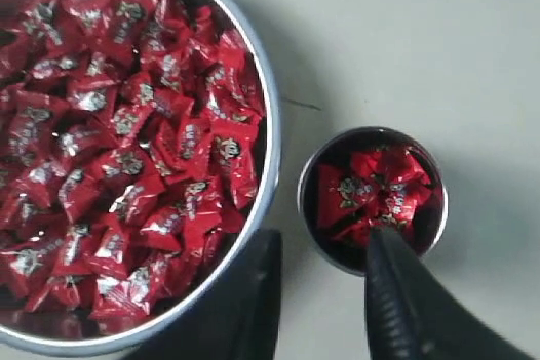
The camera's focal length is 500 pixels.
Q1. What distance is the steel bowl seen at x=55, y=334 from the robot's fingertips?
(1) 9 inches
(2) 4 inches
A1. 1

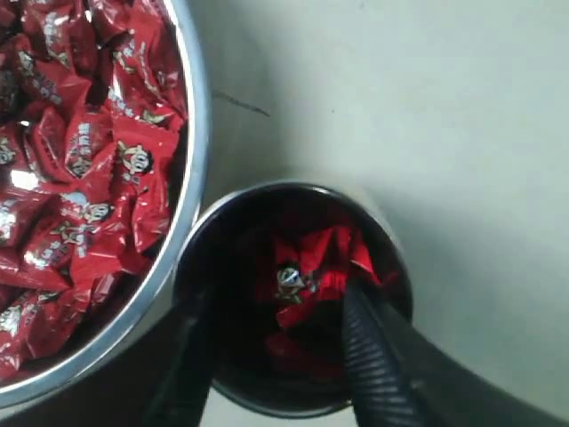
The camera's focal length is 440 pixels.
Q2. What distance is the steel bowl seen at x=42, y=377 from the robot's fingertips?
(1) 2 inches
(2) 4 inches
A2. 2

